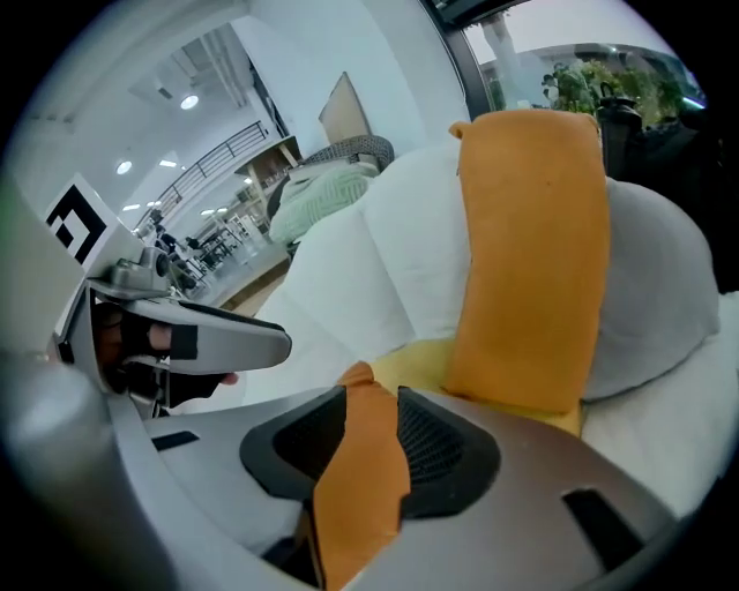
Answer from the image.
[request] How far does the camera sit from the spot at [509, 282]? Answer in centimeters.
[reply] Around 14.4cm.
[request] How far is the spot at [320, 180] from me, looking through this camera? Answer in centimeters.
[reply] Around 43.5cm.
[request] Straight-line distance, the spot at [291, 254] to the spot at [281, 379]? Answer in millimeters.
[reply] Around 405mm.
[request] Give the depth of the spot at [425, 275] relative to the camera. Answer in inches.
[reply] Around 12.2in.
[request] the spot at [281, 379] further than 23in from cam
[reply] No.
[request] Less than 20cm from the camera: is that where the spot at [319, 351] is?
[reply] No.
